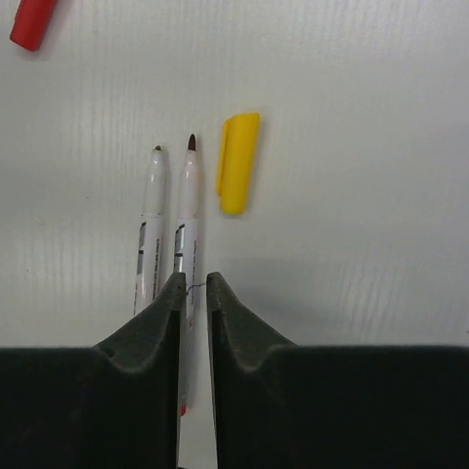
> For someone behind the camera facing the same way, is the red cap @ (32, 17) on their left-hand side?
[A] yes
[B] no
[A]
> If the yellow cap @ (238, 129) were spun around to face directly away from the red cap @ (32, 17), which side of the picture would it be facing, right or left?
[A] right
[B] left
[A]
